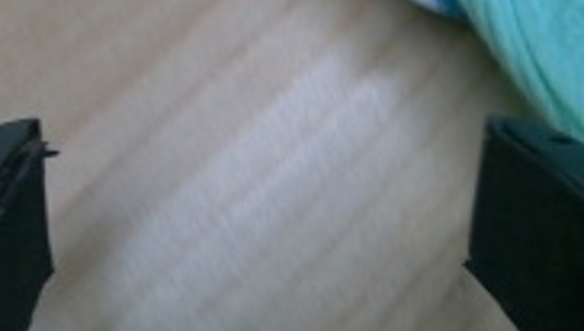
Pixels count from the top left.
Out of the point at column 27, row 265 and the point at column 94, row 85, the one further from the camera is the point at column 94, row 85.
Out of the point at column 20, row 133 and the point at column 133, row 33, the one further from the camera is the point at column 133, row 33.
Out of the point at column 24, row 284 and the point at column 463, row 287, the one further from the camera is the point at column 463, row 287.
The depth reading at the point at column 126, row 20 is 5 in.
